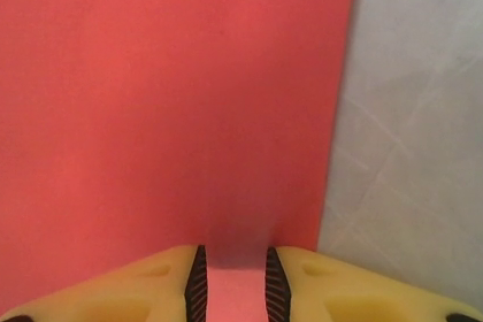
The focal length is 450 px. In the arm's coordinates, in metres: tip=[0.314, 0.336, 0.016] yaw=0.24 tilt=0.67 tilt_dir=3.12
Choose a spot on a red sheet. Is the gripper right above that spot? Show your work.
Red sheet: at (109, 0)
Spot straight below the gripper: (241, 263)
Error right in the image: about -0.022 m
Error up in the image: about 0.053 m
Image right, in the arm's axes = (cos(yaw), sin(yaw)) = (cos(0.24), sin(0.24)) = (0.971, 0.238)
Image up, in the arm's axes = (-sin(yaw), cos(yaw)) = (-0.238, 0.971)
Move = error right * image right + error up * image up = -0.022 * (0.971, 0.238) + 0.053 * (-0.238, 0.971) = (-0.034, 0.046) m
Target = tip + move = (0.314, 0.336) + (-0.034, 0.046) = (0.280, 0.382) m
Length of the move = sqrt((-0.034)^2 + 0.046^2) = 0.057 m
Lined up (within 0.02 m)? 0.057 >= 0.02, so no
